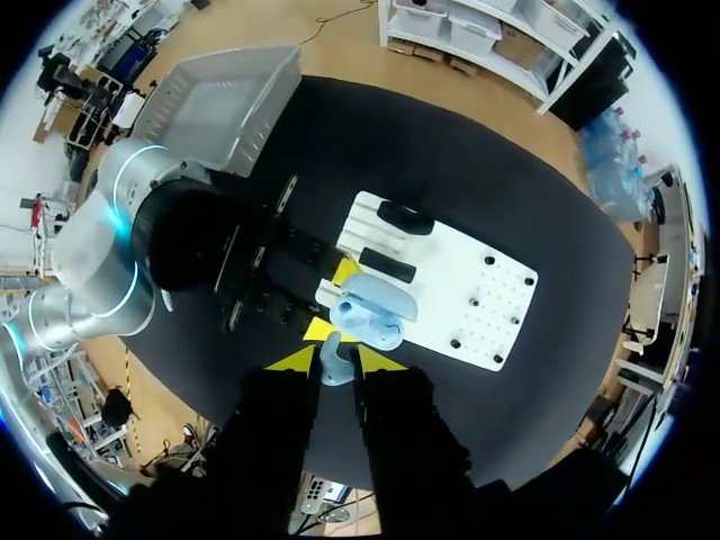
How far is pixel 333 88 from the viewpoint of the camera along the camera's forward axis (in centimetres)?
31.9

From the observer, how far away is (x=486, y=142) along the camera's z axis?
0.29 m

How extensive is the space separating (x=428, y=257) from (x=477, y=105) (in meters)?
1.32

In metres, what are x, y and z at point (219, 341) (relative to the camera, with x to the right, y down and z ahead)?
(-0.200, 0.126, 0.327)

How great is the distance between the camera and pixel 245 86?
0.34 m

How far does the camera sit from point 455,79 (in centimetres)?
101.2

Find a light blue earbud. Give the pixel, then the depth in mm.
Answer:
(335, 362), 98 mm

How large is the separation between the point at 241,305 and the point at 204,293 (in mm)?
215

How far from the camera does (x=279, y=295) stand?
0.16 meters

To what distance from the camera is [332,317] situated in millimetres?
147

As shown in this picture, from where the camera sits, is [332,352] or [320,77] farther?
[320,77]

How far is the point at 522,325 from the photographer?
0.28m

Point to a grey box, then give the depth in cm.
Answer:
[226,107], 34.5 cm

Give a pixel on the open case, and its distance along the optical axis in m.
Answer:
(371, 312), 0.144 m

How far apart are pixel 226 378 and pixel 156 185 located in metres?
0.32

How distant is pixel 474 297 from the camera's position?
0.927ft

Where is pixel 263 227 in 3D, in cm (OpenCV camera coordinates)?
(-5.7, -2.4, 15.7)

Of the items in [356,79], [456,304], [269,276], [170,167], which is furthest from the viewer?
[356,79]

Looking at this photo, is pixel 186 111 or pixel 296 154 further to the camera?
pixel 186 111

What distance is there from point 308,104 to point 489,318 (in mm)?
426
